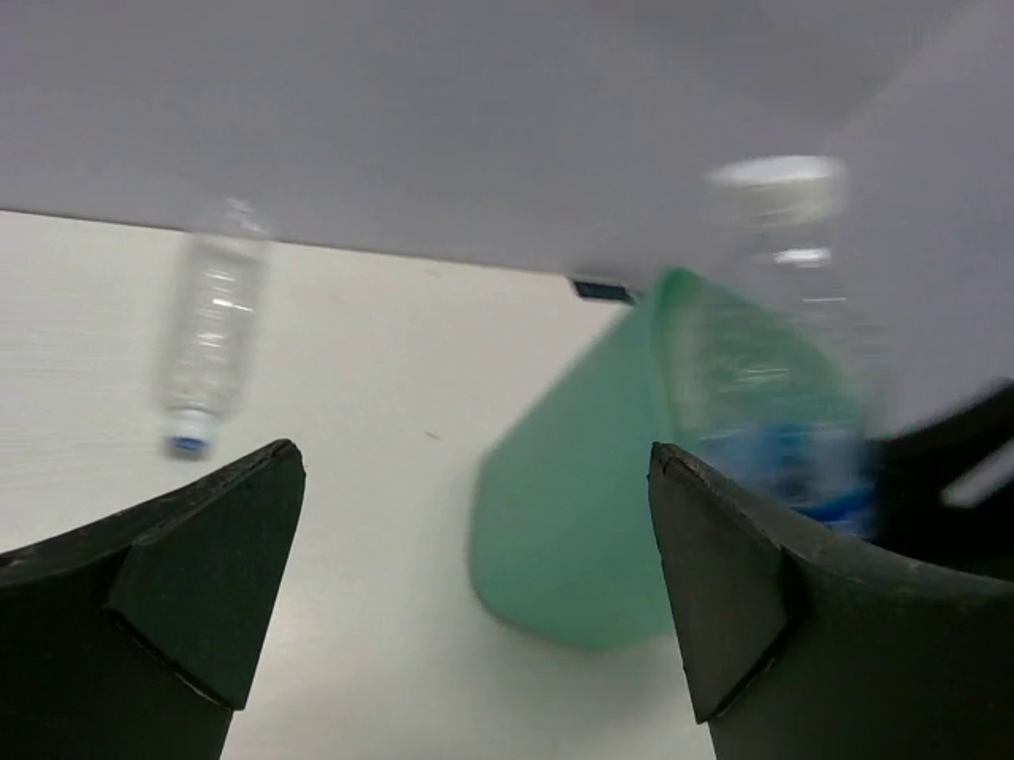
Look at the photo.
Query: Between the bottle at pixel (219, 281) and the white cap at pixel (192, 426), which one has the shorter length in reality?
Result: the white cap
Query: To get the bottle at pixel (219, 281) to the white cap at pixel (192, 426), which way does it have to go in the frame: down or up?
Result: down
